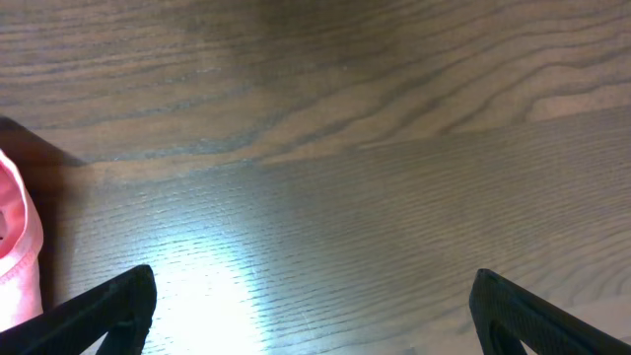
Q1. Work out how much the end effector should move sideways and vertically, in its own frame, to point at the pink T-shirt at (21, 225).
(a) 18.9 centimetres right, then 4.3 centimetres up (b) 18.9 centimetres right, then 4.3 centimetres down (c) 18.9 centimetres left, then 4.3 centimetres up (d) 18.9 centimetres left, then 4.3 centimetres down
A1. (d) 18.9 centimetres left, then 4.3 centimetres down

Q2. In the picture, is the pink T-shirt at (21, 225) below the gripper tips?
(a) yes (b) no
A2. (b) no

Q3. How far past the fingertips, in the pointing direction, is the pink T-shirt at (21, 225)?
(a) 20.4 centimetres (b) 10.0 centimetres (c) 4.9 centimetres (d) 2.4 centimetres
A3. (b) 10.0 centimetres

